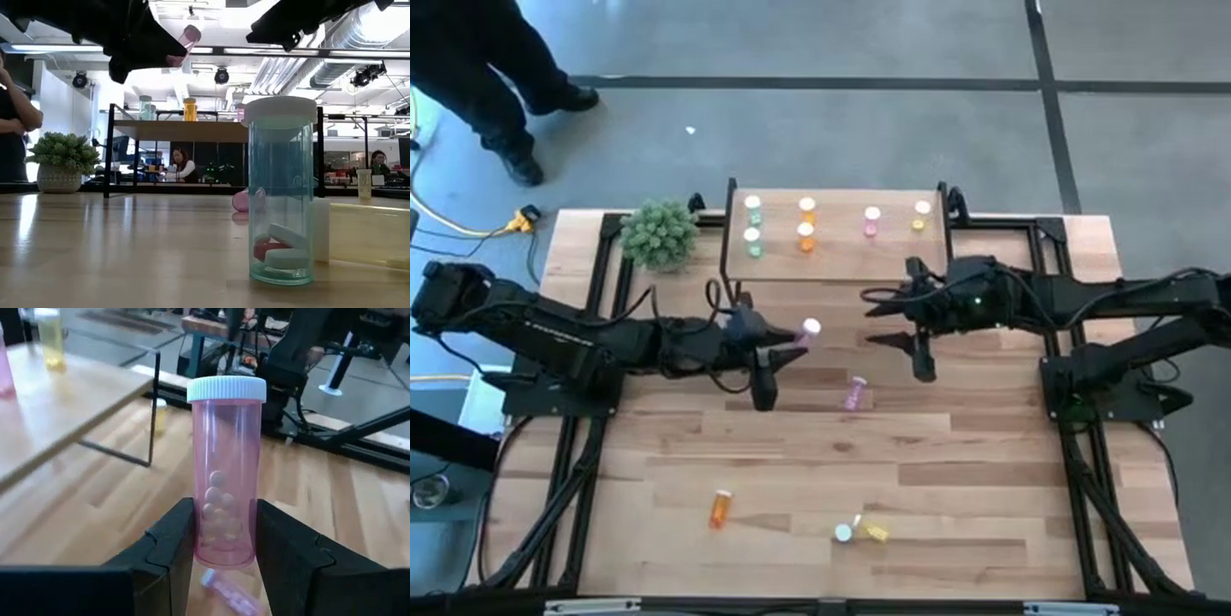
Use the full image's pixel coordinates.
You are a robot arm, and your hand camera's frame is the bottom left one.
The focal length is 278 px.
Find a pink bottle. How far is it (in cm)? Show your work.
Location: (226, 470)
Endpoints: (226, 376), (226, 568)
Size in pixels = 568 − 376 = 192 px
Physical size ≈ 6.4 cm
Distance from the camera = focal length × physical size / size in pixels = 278 × 6.4 / 192 = 9.3 cm
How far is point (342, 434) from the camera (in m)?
0.55
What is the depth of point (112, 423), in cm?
53.4
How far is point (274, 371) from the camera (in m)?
0.51
